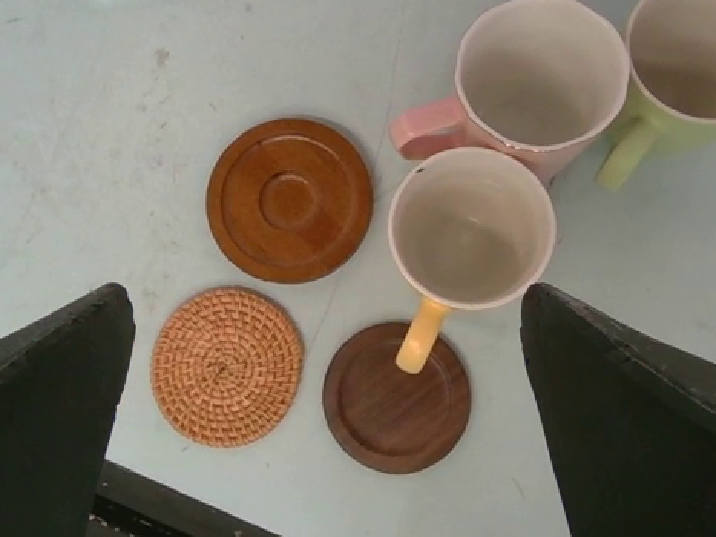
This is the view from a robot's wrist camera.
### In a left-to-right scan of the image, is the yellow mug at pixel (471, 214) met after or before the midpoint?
after

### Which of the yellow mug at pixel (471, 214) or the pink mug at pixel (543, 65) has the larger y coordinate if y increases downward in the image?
the yellow mug

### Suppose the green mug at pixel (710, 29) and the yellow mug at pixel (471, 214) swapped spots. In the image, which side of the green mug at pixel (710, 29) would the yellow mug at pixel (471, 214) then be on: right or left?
right

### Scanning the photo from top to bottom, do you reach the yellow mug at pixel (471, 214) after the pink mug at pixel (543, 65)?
yes

